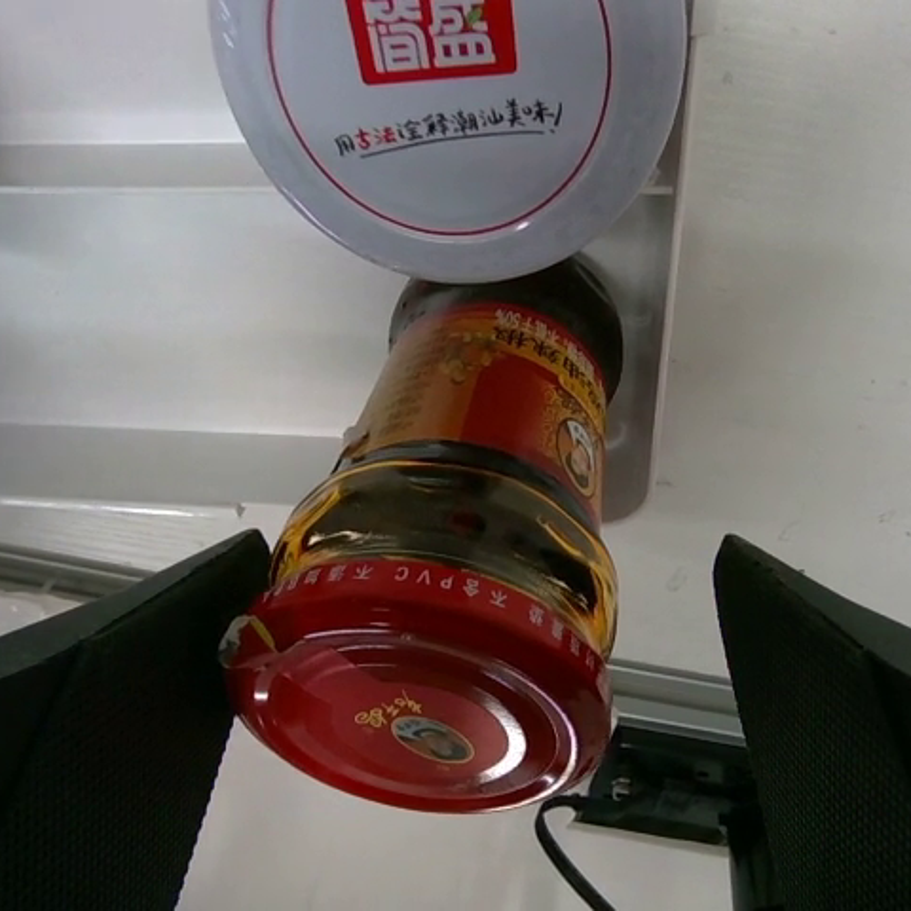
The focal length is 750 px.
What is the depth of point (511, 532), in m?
0.11
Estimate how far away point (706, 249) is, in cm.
20.8
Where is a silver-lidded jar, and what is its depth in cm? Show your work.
Pixel: (450, 114)
Opposite edges: (245, 142), (665, 142)
Span in pixels = 665 - 245 = 420 px
Physical span: about 5.8 cm
Depth = focal length * physical span / span in pixels = 750 * 5.8 / 420 = 10.4 cm
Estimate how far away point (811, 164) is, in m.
0.19
